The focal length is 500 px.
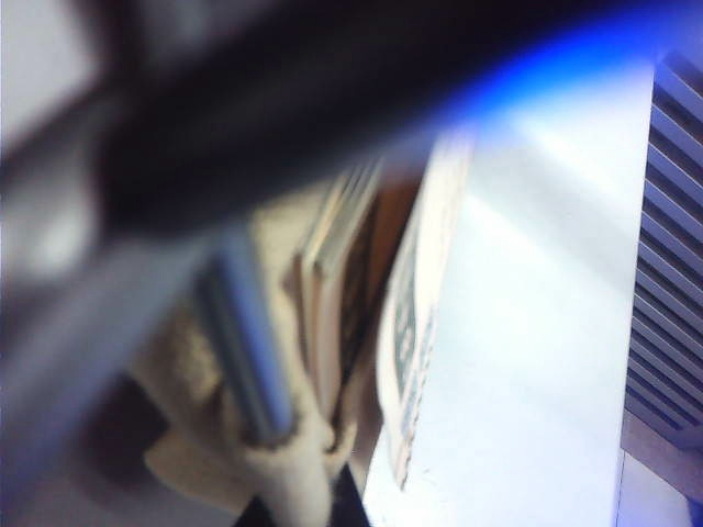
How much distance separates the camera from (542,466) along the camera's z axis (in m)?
0.201

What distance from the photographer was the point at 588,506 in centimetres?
20.2

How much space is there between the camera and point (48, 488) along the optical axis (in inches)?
5.03

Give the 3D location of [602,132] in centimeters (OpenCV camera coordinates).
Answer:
(17.0, -9.3, 35.2)

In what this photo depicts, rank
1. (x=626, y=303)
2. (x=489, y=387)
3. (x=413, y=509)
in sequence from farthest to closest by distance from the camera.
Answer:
(x=626, y=303)
(x=489, y=387)
(x=413, y=509)

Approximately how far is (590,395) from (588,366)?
0.049ft

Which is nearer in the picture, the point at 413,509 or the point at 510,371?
the point at 413,509

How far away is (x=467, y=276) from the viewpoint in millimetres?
231

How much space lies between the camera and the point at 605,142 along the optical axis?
348 mm

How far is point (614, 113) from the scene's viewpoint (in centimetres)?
37.4

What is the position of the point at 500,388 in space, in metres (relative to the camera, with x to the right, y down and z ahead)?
(0.058, 0.052, 0.210)

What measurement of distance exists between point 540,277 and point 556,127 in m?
0.125

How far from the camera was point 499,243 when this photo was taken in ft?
0.823

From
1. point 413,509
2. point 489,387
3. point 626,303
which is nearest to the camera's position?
point 413,509

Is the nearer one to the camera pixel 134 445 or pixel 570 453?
pixel 134 445

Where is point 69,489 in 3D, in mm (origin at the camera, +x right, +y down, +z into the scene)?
(-76, 58, 130)

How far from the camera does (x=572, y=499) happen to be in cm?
20.0

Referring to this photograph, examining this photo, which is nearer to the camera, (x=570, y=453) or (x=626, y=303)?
(x=570, y=453)

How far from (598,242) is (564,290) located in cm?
5.4

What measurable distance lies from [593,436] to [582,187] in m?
0.156

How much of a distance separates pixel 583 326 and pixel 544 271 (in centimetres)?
3.3

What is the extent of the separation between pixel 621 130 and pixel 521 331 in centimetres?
22.1

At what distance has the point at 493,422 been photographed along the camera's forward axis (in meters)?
0.200
